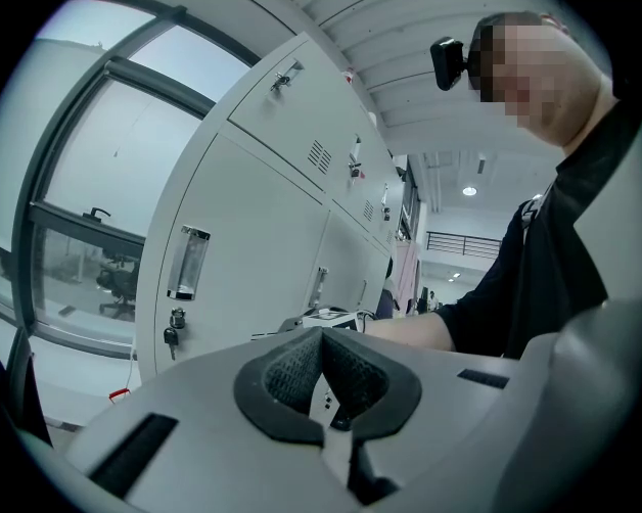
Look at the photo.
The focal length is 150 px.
Checking: how far is the spot at pixel x=239, y=129 from my camera right now? -> 192 mm
How much more distant from the viewpoint is the spot at pixel x=306, y=266 than the spot at pixel x=333, y=338? -> 266 mm
Which of the spot at pixel x=238, y=317 and the spot at pixel x=314, y=156 is the camera farther from? -> The spot at pixel x=314, y=156
Looking at this photo, what's the depth of the spot at pixel x=305, y=283? -> 362 mm
